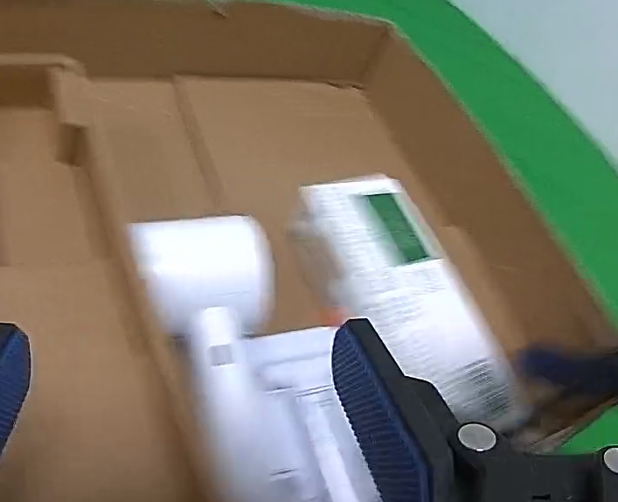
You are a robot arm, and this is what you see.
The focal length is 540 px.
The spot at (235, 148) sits 365 mm from the camera.
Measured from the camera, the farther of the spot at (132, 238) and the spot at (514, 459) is the spot at (132, 238).
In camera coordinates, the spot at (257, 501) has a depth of 191 mm.
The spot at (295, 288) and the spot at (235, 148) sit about 116 mm from each other.
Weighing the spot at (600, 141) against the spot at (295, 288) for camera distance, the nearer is the spot at (295, 288).
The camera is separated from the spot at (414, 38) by 650 mm.
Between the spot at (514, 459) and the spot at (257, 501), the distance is 140 mm.
